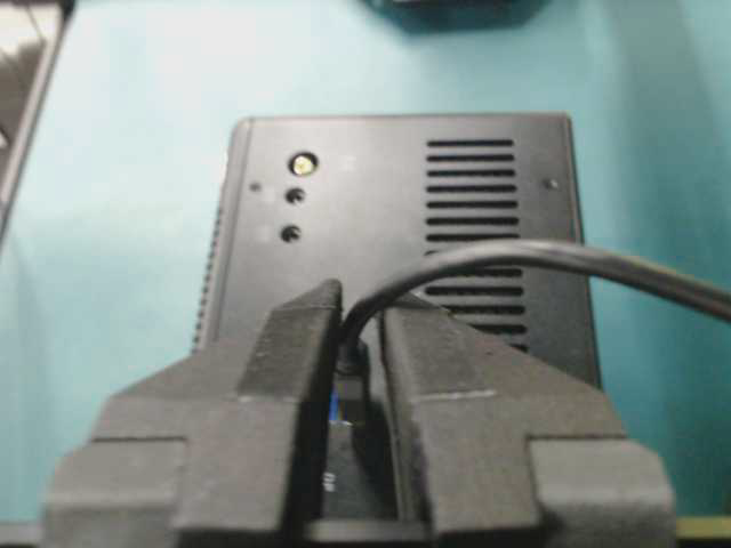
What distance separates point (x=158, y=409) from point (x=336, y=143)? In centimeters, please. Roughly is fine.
around 15 cm

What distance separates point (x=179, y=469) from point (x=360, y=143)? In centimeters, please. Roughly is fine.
around 16 cm

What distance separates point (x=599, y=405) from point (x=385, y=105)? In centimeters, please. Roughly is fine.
around 19 cm

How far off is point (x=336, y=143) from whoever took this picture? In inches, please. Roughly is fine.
around 9 in

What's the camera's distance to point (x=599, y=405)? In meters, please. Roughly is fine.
around 0.09 m

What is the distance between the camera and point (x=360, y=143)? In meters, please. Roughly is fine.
around 0.22 m

